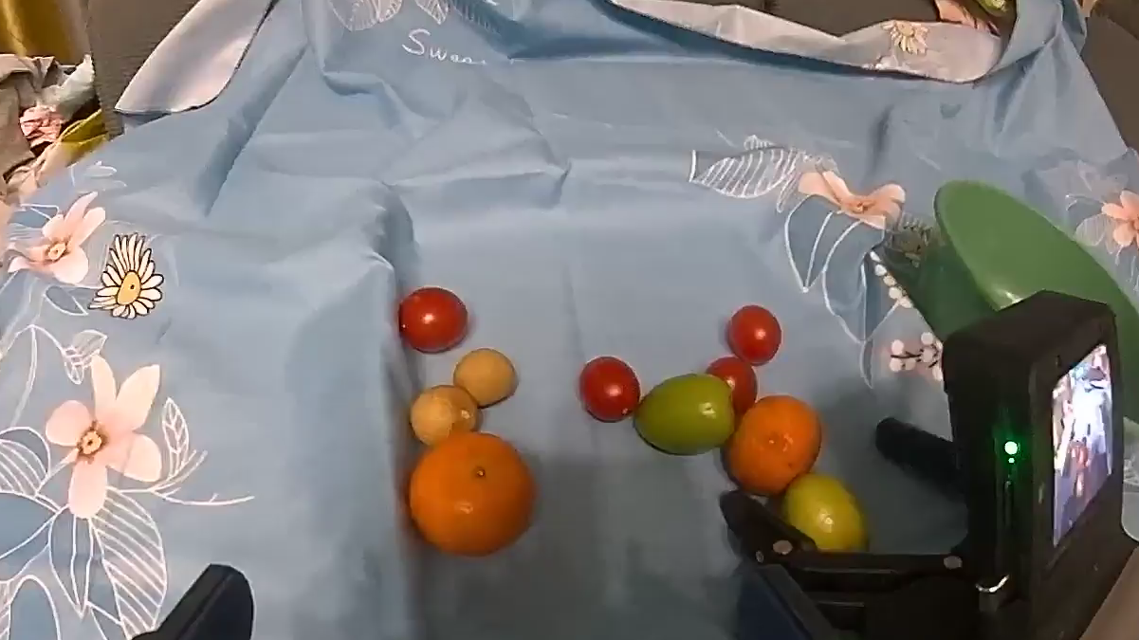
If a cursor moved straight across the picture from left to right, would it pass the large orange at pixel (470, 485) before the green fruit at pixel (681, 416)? yes
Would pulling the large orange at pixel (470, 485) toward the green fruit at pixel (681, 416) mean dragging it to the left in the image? no
